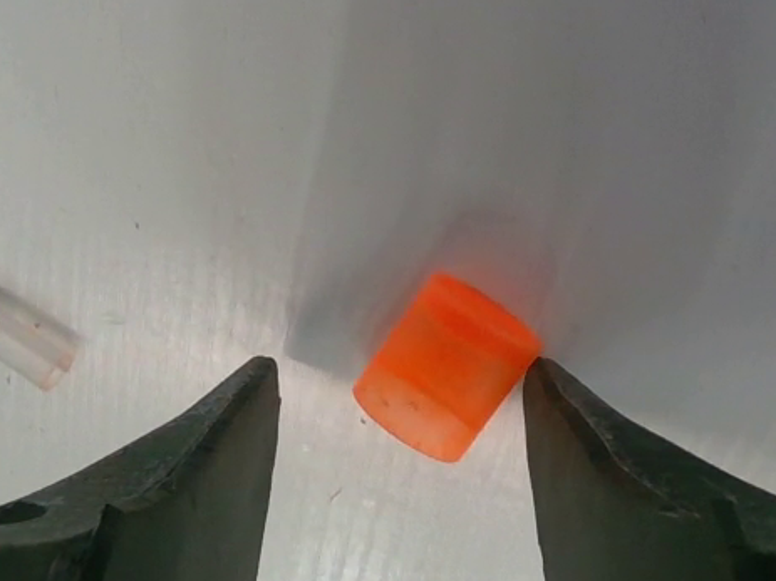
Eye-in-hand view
From the lens, the orange cap at (455, 355) is about 14.1 cm away.
For the orange cap at (455, 355), the width is 2.6 cm.
